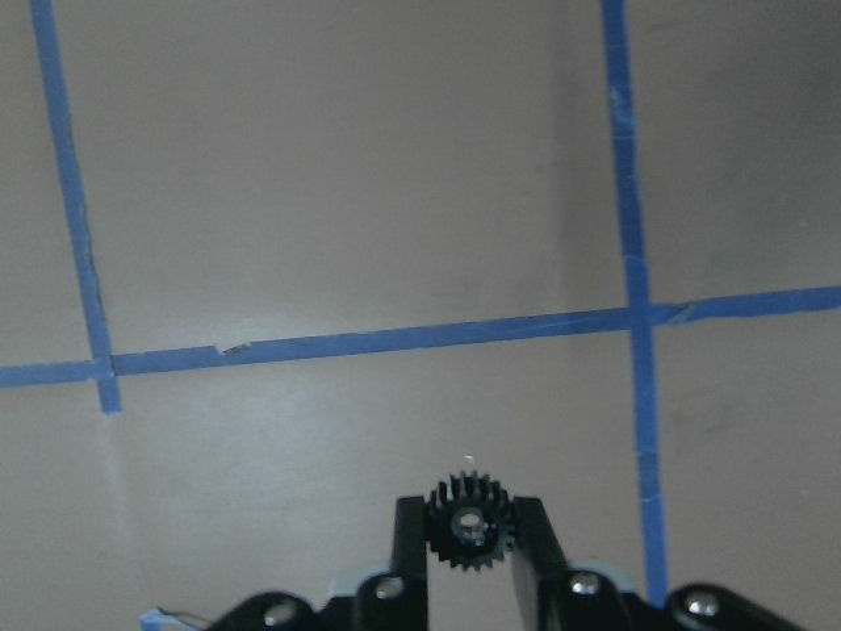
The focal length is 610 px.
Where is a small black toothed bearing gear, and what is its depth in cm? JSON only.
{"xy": [471, 525], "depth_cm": 14.2}
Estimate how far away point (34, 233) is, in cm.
27.8
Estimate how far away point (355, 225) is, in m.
0.270
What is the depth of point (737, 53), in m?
0.251
